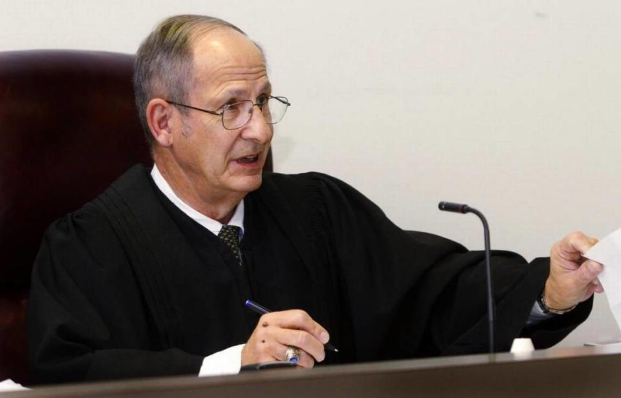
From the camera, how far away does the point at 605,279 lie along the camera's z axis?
3.94 m

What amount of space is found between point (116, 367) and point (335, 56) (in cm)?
217

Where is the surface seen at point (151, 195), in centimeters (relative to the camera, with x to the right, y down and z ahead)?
(-38, -1, 464)

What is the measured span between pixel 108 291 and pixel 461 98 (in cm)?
210

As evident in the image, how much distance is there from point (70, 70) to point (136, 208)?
0.40 metres

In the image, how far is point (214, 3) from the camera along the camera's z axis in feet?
18.7

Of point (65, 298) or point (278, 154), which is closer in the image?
point (65, 298)

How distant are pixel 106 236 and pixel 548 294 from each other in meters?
1.03

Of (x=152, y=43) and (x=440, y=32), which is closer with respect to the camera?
(x=152, y=43)

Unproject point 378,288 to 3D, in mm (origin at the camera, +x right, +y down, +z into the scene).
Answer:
(174, 227, 4914)

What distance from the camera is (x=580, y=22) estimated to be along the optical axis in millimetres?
6289

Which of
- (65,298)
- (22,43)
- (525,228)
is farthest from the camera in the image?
(525,228)

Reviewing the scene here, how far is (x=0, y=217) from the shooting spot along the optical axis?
4516 mm

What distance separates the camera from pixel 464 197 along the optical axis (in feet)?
20.3

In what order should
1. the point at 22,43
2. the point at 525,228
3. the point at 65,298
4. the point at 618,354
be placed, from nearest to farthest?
the point at 618,354 < the point at 65,298 < the point at 22,43 < the point at 525,228

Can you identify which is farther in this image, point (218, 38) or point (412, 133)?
point (412, 133)

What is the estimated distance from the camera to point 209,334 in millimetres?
4437

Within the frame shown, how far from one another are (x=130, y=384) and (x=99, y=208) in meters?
2.58

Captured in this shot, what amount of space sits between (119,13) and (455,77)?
3.89 feet

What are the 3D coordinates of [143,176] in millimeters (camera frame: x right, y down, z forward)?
(-406, -53, 4691)

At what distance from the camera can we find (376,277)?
16.3 feet

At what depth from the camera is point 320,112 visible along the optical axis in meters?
5.94

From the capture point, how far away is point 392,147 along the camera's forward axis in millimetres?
6086
